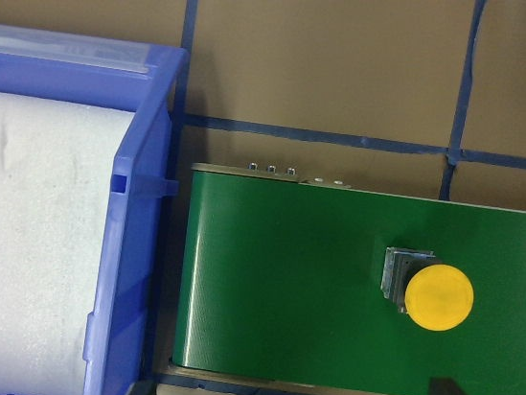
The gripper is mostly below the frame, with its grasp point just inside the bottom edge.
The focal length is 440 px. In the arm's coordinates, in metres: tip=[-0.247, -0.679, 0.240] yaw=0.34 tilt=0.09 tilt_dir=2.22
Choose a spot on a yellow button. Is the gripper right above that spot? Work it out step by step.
Yellow button: at (438, 297)
Going straight down, the gripper lands at: (279, 301)
Offset right in the picture ≈ 0.093 m
Offset up in the picture ≈ 0.014 m
Picture right, in the arm's axes = (cos(yaw), sin(yaw)) = (cos(0.34), sin(0.34)) = (0.943, 0.333)
Picture up, in the arm's axes = (-sin(yaw), cos(yaw)) = (-0.333, 0.943)
Move = offset right · picture right + offset up · picture up = 0.093 · (0.943, 0.333) + 0.014 · (-0.333, 0.943) = (0.083, 0.044) m
Target = tip + move = (-0.247, -0.679) + (0.083, 0.044) = (-0.164, -0.635) m
Length of the move = √(0.083² + 0.044²) = 0.094 m
Lined up (within 0.02 m)? 0.094 ≥ 0.02, so no
